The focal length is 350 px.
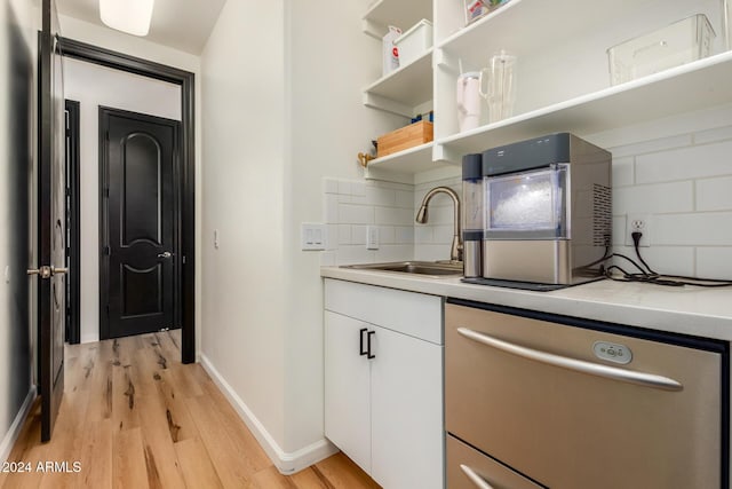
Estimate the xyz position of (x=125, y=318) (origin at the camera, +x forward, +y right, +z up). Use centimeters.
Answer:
(361, -251, -78)

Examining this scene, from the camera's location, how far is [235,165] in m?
2.13

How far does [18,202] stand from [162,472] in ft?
5.32

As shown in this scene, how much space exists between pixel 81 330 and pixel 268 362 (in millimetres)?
2900

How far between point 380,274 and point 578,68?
3.39ft

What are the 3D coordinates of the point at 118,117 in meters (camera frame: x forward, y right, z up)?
(3.56, -2.55, 1.31)

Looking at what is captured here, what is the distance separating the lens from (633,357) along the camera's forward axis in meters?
0.66

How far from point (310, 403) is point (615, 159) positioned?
1560mm

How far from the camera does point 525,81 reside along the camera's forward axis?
1406mm

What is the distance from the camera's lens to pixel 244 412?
1.92 m

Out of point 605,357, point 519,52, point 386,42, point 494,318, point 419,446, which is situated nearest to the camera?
point 605,357

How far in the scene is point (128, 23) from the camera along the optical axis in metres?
2.09

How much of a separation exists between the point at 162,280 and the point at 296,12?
3366 mm

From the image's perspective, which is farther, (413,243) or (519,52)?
(413,243)

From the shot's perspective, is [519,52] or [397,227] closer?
[519,52]

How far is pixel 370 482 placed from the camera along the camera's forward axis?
1.45m

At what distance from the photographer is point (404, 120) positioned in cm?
195

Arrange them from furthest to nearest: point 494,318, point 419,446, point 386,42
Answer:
point 386,42 → point 419,446 → point 494,318

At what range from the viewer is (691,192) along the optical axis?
1033mm

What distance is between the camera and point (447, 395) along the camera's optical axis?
1029 mm

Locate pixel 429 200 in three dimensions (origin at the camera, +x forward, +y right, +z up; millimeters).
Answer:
(1780, 327, 224)

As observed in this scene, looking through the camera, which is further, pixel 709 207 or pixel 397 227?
pixel 397 227

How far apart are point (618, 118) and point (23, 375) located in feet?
10.2
